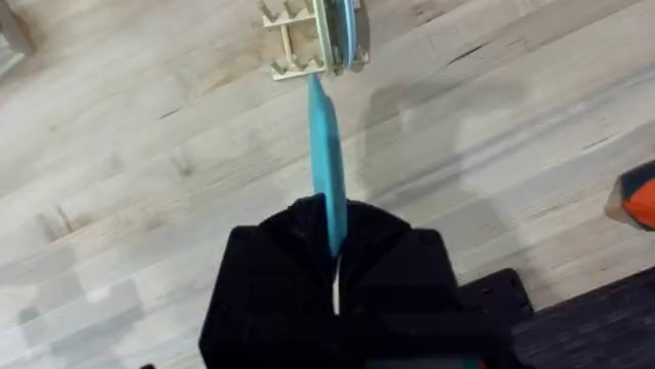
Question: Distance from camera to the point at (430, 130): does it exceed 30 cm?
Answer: Yes

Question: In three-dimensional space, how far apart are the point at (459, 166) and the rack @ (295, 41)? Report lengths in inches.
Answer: About 10.7 in apart.

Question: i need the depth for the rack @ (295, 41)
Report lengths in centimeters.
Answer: The rack @ (295, 41) sits about 49.6 cm away.

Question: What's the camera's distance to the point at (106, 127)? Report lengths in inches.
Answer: Its depth is about 20.9 in.

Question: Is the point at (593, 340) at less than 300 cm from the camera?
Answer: Yes

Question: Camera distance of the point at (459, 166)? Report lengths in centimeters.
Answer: Around 49.0 cm.

